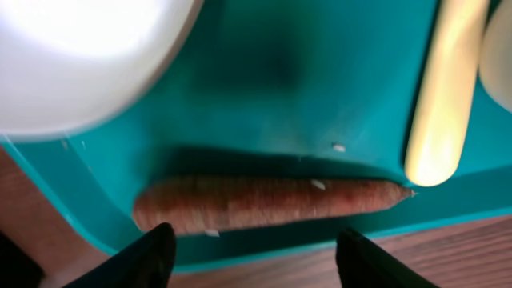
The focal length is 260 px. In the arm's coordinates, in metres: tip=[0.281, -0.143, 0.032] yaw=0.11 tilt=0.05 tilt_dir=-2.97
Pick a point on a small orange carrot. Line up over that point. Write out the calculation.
Small orange carrot: at (268, 203)
Spot straight below the gripper: (259, 184)
Offset right in the image ≈ 0.004 m
Offset up in the image ≈ -0.008 m
Image right, in the arm's axes = (cos(yaw), sin(yaw)) = (cos(0.11), sin(0.11)) = (0.994, 0.110)
Image up, in the arm's axes = (-sin(yaw), cos(yaw)) = (-0.110, 0.994)
Move = offset right · image right + offset up · image up = 0.004 · (0.994, 0.110) + (-0.008) · (-0.110, 0.994) = (0.005, -0.008) m
Target = tip + move = (0.281, -0.143) + (0.005, -0.008) = (0.286, -0.151) m
Distance to move = √(0.005² + (-0.008)²) = 0.009 m
Lined up to begin with (within 0.02 m)? 0.009 < 0.02, so yes
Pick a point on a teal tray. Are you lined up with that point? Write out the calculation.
Teal tray: at (304, 96)
Spot straight below the gripper: (259, 184)
Offset right in the image ≈ 0.018 m
Offset up in the image ≈ 0.042 m
Image right, in the arm's axes = (cos(yaw), sin(yaw)) = (cos(0.11), sin(0.11)) = (0.994, 0.110)
Image up, in the arm's axes = (-sin(yaw), cos(yaw)) = (-0.110, 0.994)
Move = offset right · image right + offset up · image up = 0.018 · (0.994, 0.110) + 0.042 · (-0.110, 0.994) = (0.013, 0.044) m
Target = tip + move = (0.281, -0.143) + (0.013, 0.044) = (0.294, -0.099) m
Distance to move = √(0.013² + 0.044²) = 0.046 m
Lined up (within 0.02 m)? 0.046 ≥ 0.02, so no
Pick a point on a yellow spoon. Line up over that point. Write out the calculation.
Yellow spoon: at (444, 96)
Spot straight below the gripper: (259, 184)
Offset right in the image ≈ 0.070 m
Offset up in the image ≈ 0.046 m
Image right, in the arm's axes = (cos(yaw), sin(yaw)) = (cos(0.11), sin(0.11)) = (0.994, 0.110)
Image up, in the arm's axes = (-sin(yaw), cos(yaw)) = (-0.110, 0.994)
Move = offset right · image right + offset up · image up = 0.070 · (0.994, 0.110) + 0.046 · (-0.110, 0.994) = (0.065, 0.053) m
Target = tip + move = (0.281, -0.143) + (0.065, 0.053) = (0.346, -0.090) m
Distance to move = √(0.065² + 0.053²) = 0.084 m
Lined up to begin with (within 0.02 m)? 0.084 ≥ 0.02, so no
